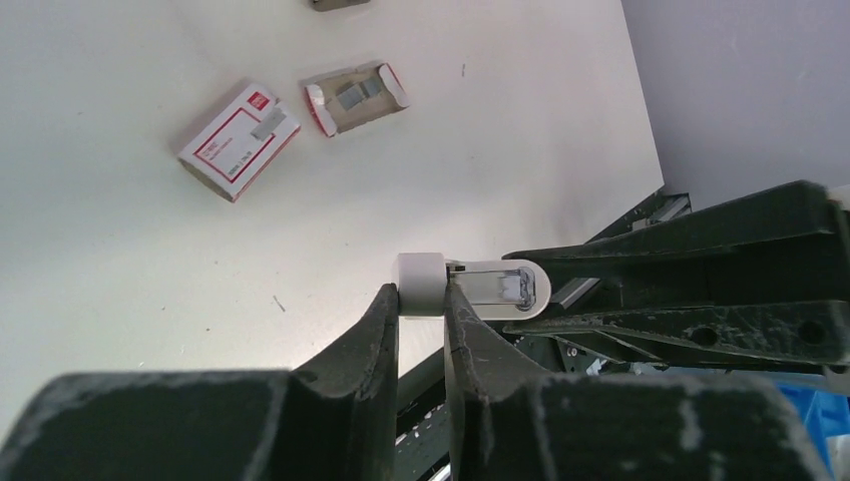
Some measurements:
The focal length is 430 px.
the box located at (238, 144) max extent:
68 mm.
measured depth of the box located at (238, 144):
255 mm.
